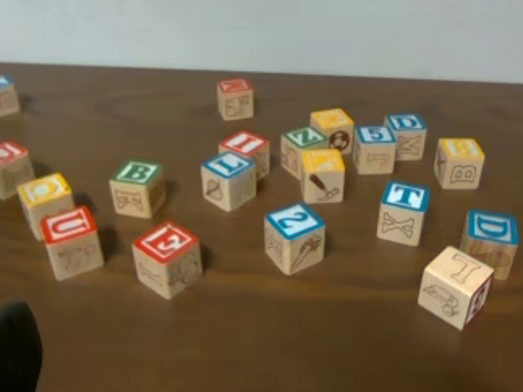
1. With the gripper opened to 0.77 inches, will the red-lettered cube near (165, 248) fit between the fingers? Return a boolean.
False
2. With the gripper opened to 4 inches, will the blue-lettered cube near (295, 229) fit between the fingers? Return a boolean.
True
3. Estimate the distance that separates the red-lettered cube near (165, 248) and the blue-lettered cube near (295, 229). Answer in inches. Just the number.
3.1
